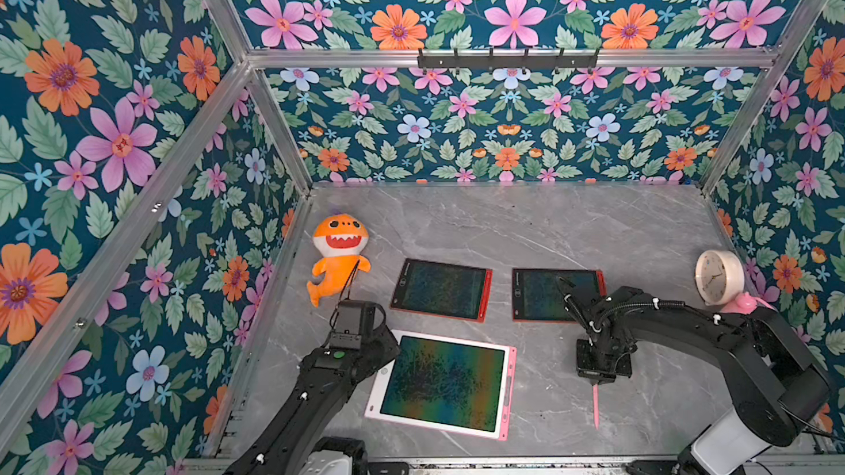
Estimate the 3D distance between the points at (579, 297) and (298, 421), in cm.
47.5
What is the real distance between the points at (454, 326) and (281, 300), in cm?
42.4
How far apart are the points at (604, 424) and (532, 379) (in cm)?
16.1
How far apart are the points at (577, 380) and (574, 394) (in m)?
0.030
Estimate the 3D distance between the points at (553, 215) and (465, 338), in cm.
42.2
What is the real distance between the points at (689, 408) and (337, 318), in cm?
70.1
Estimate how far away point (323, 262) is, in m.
1.004
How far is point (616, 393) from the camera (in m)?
0.865
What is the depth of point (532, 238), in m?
1.110
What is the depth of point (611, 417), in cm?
83.1
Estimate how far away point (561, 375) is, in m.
0.888
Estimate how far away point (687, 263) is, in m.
1.062
